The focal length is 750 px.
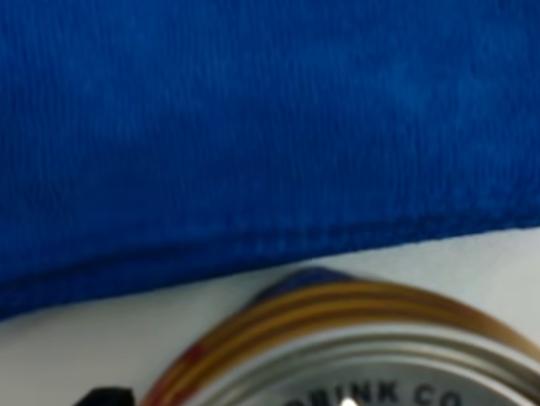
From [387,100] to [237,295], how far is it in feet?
0.199

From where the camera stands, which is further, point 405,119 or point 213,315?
point 213,315

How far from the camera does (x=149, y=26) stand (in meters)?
0.134

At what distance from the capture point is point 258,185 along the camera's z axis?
0.133m

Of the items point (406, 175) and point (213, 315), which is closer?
point (406, 175)

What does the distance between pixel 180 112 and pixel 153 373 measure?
65 mm

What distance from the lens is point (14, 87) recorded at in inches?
5.18

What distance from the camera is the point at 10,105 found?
131 millimetres

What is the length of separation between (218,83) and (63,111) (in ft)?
0.088

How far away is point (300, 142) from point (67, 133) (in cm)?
4.0

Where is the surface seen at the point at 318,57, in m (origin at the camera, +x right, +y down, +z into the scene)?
(0.009, -0.026, 0.134)

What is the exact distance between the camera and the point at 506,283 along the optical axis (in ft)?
0.570

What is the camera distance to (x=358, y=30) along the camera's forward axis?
0.135 metres

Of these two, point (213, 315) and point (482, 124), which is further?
point (213, 315)

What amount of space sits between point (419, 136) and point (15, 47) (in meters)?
0.071

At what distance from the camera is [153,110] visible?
132 mm

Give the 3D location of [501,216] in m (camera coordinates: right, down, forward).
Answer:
(0.042, 0.002, 0.133)

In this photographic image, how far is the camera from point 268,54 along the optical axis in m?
0.134

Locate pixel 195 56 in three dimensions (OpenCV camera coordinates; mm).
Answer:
(-13, -26, 134)

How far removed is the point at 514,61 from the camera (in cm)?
13.3

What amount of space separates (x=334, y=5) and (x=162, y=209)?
0.048 metres
